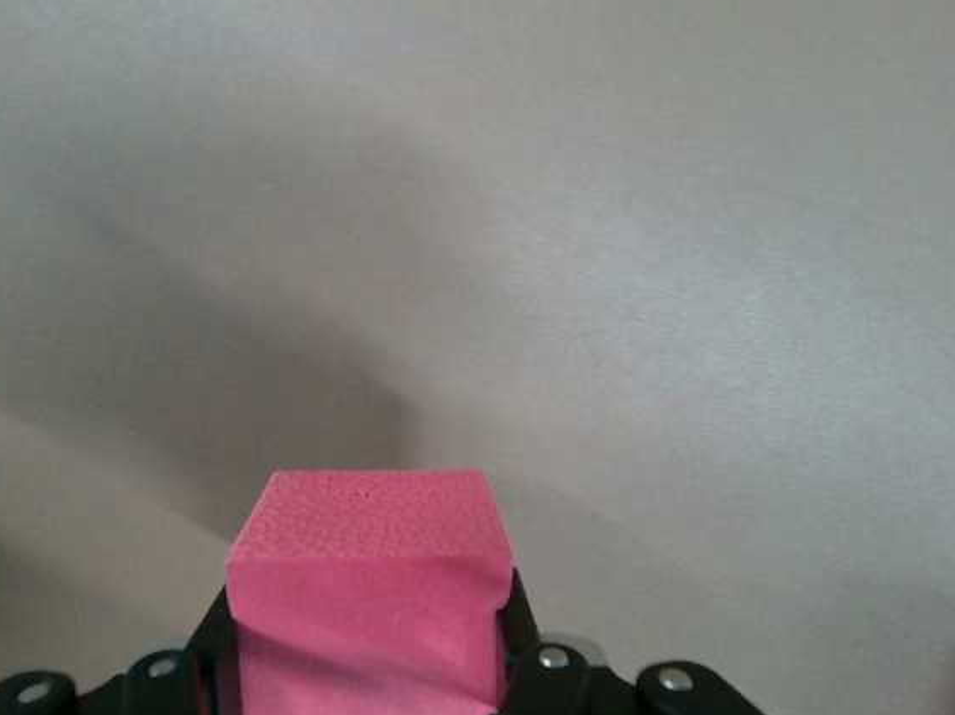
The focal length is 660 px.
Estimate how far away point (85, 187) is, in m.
0.223
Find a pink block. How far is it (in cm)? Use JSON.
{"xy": [367, 578], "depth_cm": 13.0}
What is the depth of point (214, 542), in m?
0.245
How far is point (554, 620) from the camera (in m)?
0.243
